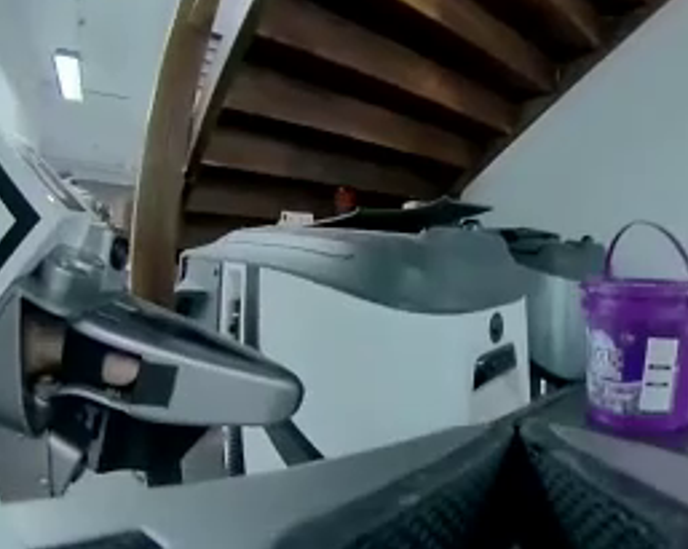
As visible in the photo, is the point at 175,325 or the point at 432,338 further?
the point at 432,338

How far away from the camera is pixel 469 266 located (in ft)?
2.052

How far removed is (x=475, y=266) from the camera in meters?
0.637

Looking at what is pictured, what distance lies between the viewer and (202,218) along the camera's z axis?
1835 millimetres

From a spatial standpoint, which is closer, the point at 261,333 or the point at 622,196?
the point at 261,333

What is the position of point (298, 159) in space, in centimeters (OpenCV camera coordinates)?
(-19.7, -45.4, 167.9)

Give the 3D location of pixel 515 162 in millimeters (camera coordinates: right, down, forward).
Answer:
(760, -523, 1700)

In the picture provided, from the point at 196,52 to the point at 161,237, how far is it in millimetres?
668

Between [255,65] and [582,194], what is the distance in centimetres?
133.0

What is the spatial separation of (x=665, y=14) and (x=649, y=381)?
1.605 metres

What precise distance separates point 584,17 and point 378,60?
0.823 metres

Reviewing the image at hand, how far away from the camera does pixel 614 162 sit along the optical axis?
1296 millimetres

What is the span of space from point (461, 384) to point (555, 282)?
1.993 feet

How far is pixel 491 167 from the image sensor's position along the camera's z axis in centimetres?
181.3

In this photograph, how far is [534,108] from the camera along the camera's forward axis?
1566mm

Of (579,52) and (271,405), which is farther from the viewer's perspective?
(579,52)

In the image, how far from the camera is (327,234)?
2.179 feet

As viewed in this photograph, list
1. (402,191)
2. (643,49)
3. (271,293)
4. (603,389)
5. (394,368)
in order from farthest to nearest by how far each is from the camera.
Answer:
1. (402,191)
2. (643,49)
3. (271,293)
4. (394,368)
5. (603,389)

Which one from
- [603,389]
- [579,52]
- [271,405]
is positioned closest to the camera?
[271,405]

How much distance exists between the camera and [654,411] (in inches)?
13.33

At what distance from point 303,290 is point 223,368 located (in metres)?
0.411

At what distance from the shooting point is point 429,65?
1.391 meters

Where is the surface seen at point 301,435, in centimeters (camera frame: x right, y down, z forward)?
(-7.1, 23.2, 61.7)
